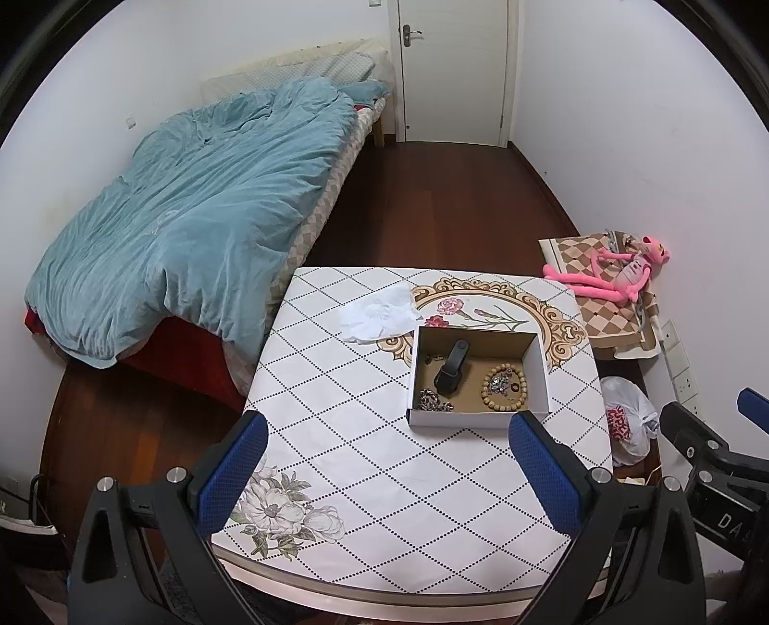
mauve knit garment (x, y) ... not in this picture
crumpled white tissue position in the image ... (378, 312)
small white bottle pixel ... not in the image
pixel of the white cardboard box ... (461, 418)
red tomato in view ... 0
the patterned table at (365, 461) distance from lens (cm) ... 35.8
